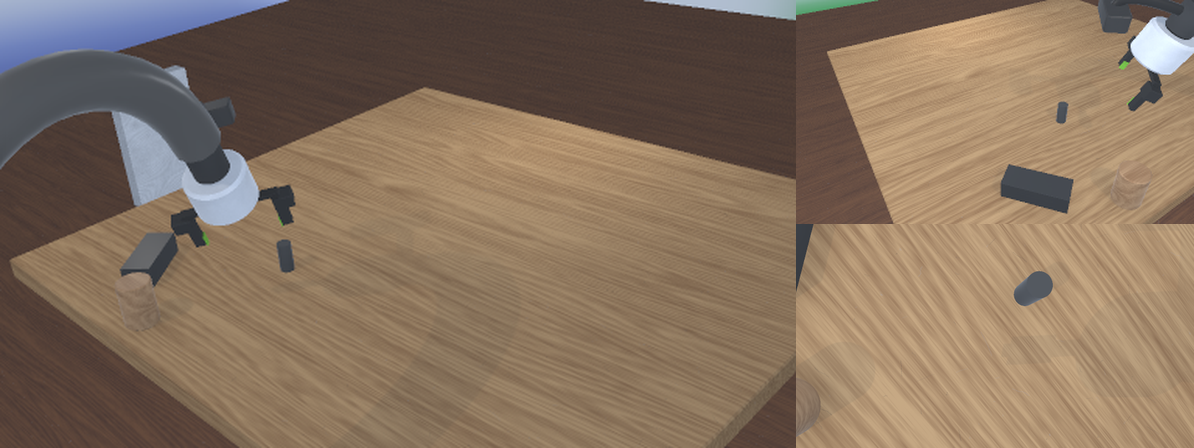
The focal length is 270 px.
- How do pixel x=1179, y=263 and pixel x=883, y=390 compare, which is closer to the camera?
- Pixel x=883, y=390
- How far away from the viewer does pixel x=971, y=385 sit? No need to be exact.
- Roughly 22 cm
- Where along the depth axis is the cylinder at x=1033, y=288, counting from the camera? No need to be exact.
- Roughly 19 cm
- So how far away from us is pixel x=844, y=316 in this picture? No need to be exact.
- Roughly 21 cm
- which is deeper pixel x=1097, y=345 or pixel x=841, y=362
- Pixel x=1097, y=345
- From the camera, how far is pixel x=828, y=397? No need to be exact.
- Roughly 20 cm
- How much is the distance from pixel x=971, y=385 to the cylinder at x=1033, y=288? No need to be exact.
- Roughly 9 cm
